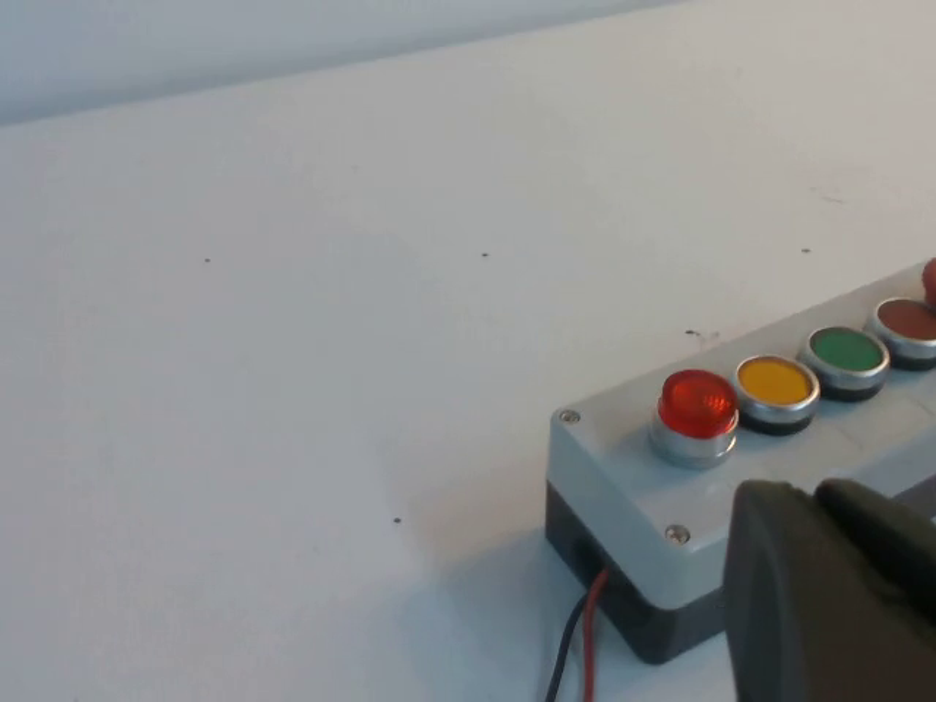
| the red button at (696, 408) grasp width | 24 millimeters |
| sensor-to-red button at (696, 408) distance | 283 millimeters |
